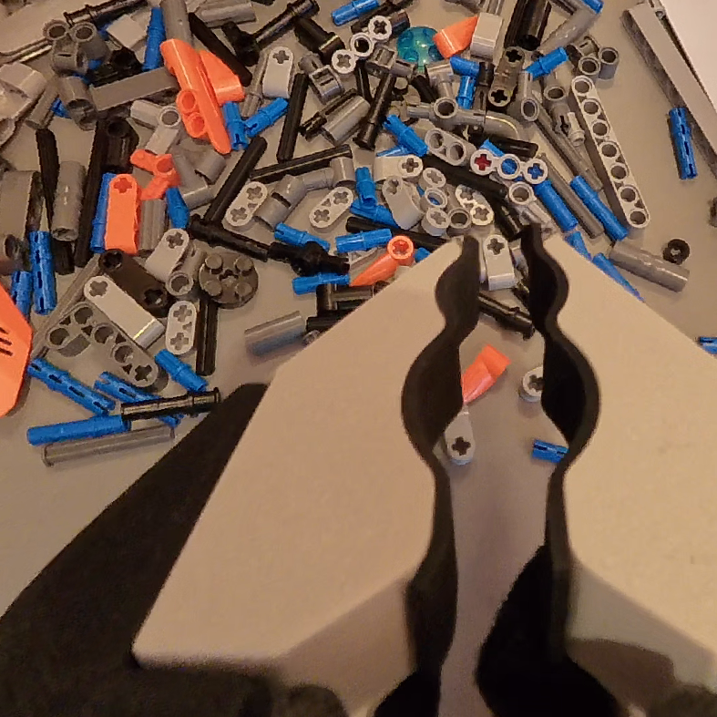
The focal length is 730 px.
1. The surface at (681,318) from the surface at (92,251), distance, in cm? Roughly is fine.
Close to 17 cm.
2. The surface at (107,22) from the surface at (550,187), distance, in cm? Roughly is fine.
Close to 15 cm.
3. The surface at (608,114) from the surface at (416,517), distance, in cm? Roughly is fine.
Close to 19 cm.
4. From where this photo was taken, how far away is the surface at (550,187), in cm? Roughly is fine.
Close to 21 cm.
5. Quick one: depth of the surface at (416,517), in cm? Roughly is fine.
It's 8 cm away.
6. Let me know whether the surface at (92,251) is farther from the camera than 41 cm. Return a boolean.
False
